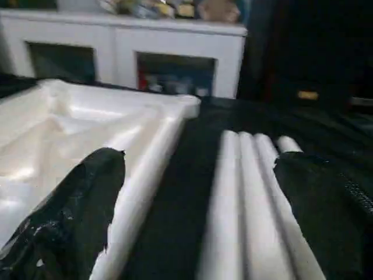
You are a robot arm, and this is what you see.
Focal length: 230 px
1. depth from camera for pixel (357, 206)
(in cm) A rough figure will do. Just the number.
6
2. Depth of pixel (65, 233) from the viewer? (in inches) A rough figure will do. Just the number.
2
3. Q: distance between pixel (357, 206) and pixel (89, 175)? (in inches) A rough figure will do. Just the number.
3
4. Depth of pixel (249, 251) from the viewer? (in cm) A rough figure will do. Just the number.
21
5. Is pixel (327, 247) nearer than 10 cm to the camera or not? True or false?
true
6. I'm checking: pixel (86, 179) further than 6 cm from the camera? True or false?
true
